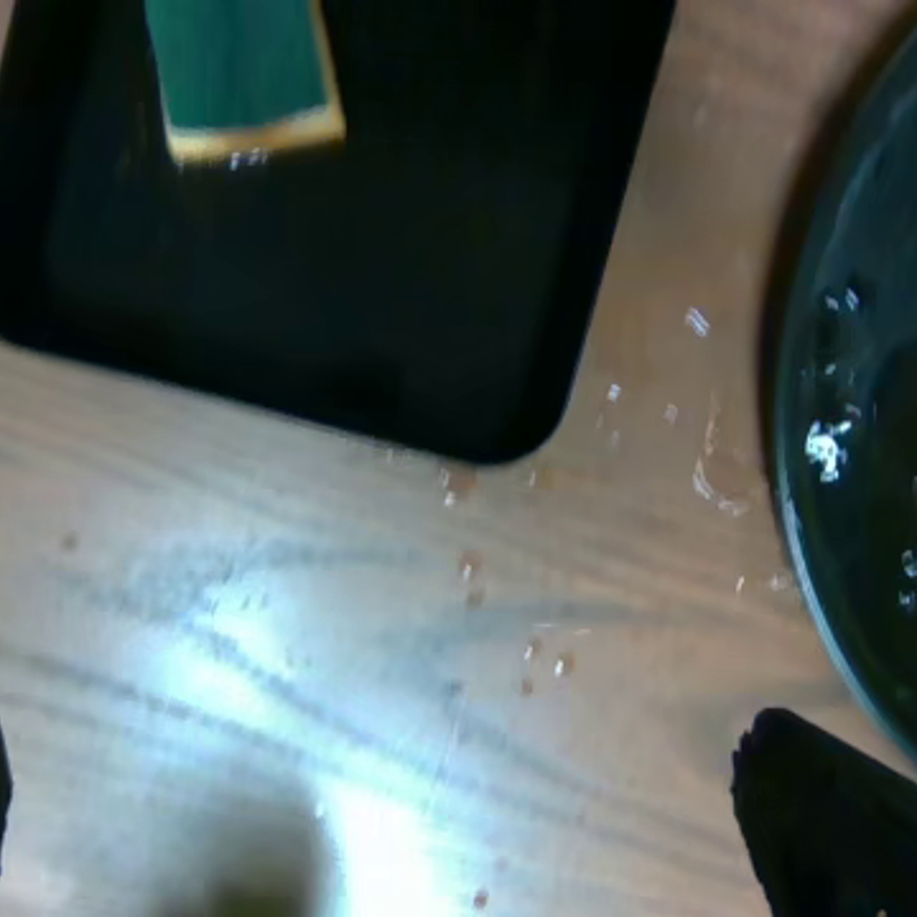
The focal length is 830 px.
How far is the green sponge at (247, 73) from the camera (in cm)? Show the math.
True size ≈ 5.4 cm
Edge pixels: (159, 88), (330, 60)
Size in the image = sqrt((330 - 159)^2 + (88 - 60)^2) = 173 px
Distance from the camera = focal length * true size / size in the image = 830 * 5.4 / 173 = 25.9 cm
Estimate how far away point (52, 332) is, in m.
0.28
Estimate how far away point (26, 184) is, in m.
0.28
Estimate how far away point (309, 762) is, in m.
0.30
